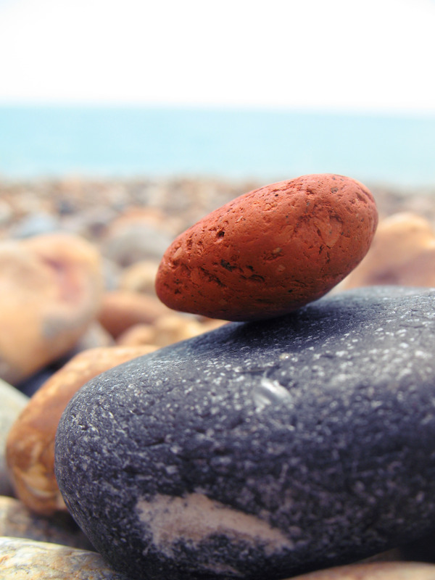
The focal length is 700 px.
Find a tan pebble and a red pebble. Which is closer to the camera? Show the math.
Tan pebble: at (46, 423), depth ≈ 14.4 cm
Red pebble: at (269, 250), depth ≈ 11.8 cm
Comparison: 11.8 < 14.4
Closer: red pebble
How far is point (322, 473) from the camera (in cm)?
10.2
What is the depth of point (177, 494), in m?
0.108
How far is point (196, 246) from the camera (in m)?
0.125
